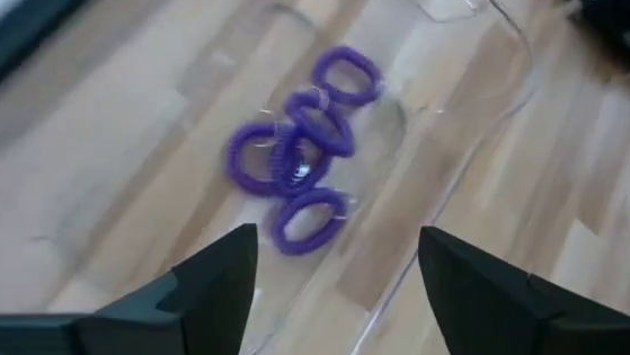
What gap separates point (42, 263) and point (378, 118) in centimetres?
24.4

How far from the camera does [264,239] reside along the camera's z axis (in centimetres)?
24.9

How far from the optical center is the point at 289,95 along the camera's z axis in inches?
10.55

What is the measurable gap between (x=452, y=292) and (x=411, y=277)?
8.00 inches

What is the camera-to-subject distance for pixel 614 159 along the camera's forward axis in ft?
1.23

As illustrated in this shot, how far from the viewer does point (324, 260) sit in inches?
10.24

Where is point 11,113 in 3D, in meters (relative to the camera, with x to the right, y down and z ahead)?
(-0.179, -0.038, 0.213)

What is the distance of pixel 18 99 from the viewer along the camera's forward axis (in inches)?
8.46

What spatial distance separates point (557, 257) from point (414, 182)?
0.16m

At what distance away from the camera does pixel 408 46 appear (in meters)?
0.32

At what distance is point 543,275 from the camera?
1.054ft

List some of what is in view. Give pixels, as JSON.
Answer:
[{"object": "purple rings", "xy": [301, 160]}]

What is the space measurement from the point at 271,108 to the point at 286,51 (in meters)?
0.05

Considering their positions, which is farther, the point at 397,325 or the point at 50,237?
the point at 397,325

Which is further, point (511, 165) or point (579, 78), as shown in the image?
point (579, 78)

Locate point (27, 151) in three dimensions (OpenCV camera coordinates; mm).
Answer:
(-170, -15, 212)

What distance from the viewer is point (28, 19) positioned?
21.8 cm
